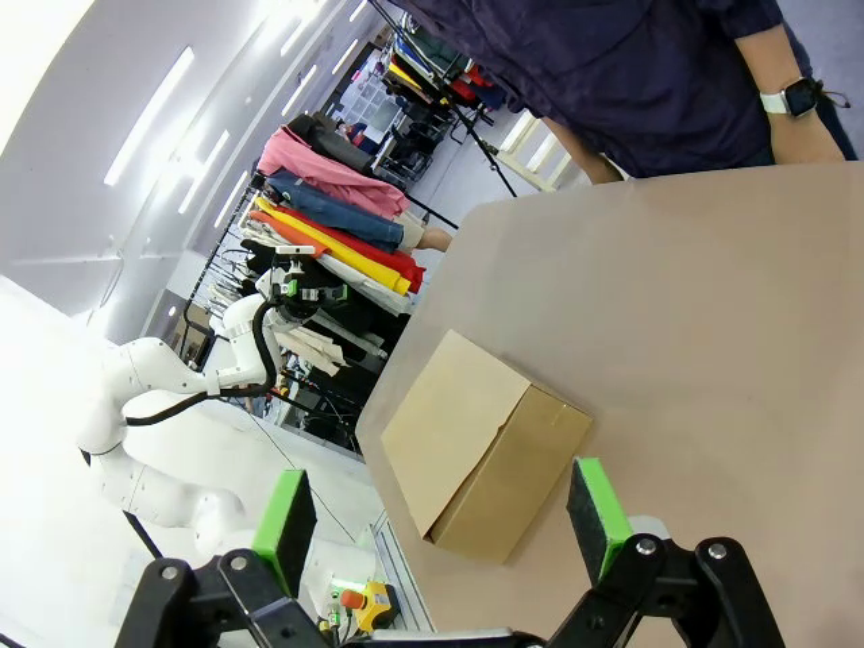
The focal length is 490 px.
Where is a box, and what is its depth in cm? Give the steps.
Location: (479, 461)
Endpoints: (421, 536), (522, 375)
Apparent size = √((522 - 421)² + (536 - 375)²) = 190 px
Real size ≈ 18.0 cm
Depth = focal length × real size / apparent size = 490 × 18.0 / 190 = 46.4 cm
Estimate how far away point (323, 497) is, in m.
2.056
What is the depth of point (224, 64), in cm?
363.2
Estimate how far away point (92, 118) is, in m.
2.127
